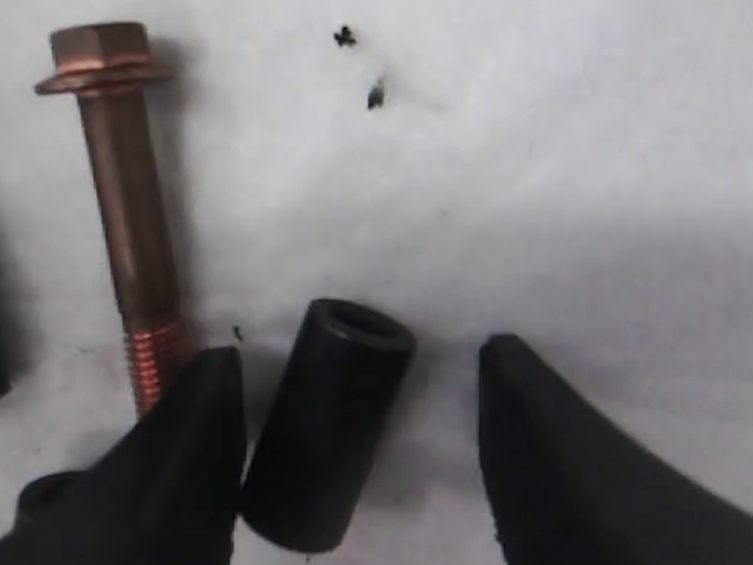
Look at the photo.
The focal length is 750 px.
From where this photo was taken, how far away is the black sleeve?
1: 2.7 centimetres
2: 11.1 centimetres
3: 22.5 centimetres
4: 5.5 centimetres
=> 2
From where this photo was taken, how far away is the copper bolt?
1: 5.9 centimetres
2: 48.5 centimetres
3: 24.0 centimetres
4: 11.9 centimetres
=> 4
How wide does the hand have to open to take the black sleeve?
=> 1.8 centimetres
